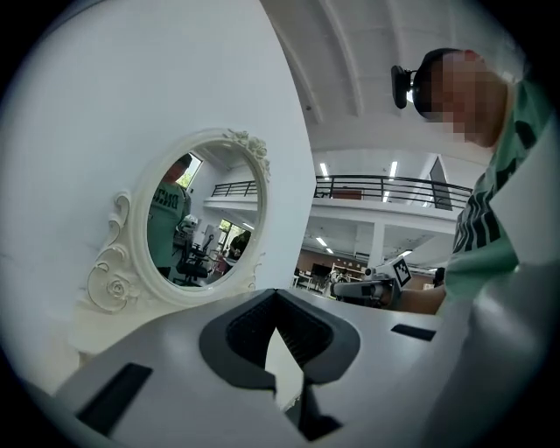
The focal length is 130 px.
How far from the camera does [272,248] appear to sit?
752 mm

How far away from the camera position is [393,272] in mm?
213

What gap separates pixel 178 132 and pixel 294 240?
959 millimetres

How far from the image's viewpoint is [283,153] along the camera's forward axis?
0.730 meters

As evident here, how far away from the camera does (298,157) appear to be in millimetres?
934

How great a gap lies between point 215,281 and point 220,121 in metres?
0.612

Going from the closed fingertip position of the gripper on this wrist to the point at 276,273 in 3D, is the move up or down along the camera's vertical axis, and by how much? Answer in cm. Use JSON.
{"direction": "down", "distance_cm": 27.9}

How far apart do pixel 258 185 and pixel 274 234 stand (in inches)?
11.10

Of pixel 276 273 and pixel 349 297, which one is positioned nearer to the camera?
pixel 349 297

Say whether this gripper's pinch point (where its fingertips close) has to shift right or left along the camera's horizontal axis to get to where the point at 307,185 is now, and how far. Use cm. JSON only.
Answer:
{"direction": "right", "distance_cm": 25.7}

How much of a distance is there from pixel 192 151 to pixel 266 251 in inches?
21.92

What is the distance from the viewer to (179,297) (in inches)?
12.68

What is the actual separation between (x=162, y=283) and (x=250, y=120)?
0.674m

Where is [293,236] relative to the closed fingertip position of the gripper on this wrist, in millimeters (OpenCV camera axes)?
(107, 50, 919)

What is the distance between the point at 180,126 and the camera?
27.2 centimetres

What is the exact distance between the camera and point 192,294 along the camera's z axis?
37.2 cm

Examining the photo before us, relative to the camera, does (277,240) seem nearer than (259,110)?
No

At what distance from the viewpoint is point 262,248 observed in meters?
0.656

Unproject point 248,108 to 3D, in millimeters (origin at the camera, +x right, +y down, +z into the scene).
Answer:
(-132, -493, 453)

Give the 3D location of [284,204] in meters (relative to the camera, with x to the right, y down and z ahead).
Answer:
(0.037, -0.122, 0.823)

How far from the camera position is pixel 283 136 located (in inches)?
27.85

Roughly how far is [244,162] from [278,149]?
0.813ft

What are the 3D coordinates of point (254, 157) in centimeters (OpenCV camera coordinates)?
(-10.8, -29.2, 53.7)

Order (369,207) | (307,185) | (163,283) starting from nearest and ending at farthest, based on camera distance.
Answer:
(163,283)
(307,185)
(369,207)

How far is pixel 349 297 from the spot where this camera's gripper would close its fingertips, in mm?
209

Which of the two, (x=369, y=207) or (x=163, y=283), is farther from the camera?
(x=369, y=207)

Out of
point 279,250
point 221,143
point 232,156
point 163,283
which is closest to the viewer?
point 163,283
